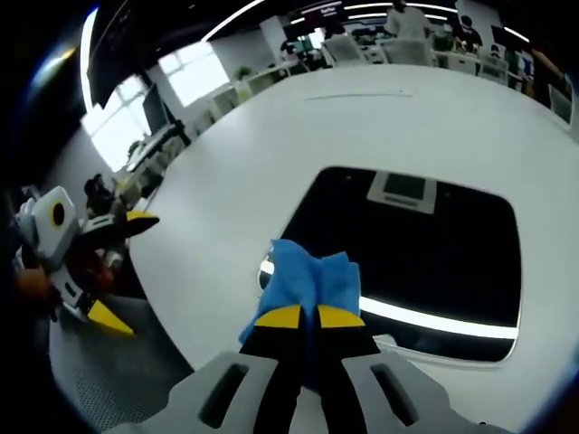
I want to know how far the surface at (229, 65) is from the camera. The surface at (229, 65) appears at a camera distance of 140.4 inches.
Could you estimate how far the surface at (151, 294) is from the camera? The depth of the surface at (151, 294) is 7.9 inches.
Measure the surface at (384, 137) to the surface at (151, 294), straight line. Between the surface at (384, 137) and the surface at (151, 294), the distance is 16.0 inches.
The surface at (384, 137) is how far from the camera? In this image, the depth of the surface at (384, 137) is roughly 9.3 inches.
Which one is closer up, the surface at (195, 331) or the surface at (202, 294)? Comparing how far the surface at (195, 331) and the surface at (202, 294) are from the camera, the nearer is the surface at (195, 331).
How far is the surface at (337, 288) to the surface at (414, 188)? The surface at (414, 188) lies at a distance from the surface at (337, 288) of about 5.0 inches.
